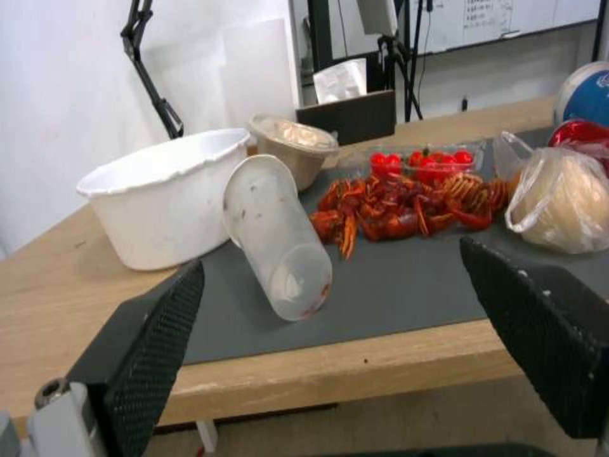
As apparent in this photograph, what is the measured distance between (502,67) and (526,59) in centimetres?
20.9

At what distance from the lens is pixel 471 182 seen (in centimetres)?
37.0

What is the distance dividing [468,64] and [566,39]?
847 mm

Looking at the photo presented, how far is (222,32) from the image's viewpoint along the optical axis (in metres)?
0.749

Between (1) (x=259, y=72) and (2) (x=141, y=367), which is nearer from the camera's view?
(2) (x=141, y=367)

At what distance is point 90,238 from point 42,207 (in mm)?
517

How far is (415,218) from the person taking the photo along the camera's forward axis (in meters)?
0.341

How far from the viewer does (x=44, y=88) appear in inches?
30.42

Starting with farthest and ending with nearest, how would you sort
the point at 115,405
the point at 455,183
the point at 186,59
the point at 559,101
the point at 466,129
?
the point at 186,59, the point at 466,129, the point at 559,101, the point at 455,183, the point at 115,405

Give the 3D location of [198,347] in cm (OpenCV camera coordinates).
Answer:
(-8.9, 7.4, 26.0)

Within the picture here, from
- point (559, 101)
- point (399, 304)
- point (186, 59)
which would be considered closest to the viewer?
point (399, 304)

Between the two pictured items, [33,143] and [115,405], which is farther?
[33,143]

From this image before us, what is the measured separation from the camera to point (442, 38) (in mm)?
2327

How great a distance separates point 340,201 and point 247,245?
15.5cm

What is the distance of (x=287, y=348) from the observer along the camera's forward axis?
0.794 ft

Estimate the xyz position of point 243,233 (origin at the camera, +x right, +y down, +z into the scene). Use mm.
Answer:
(-58, 2, 298)

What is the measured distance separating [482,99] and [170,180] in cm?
307.4

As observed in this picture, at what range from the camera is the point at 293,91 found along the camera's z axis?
30.48 inches

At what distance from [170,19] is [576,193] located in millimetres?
815

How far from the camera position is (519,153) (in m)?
0.396

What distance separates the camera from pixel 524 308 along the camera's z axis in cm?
8.5

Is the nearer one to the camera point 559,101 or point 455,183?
point 455,183

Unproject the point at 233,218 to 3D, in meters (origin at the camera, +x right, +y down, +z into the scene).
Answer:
(-0.074, -0.010, 0.326)
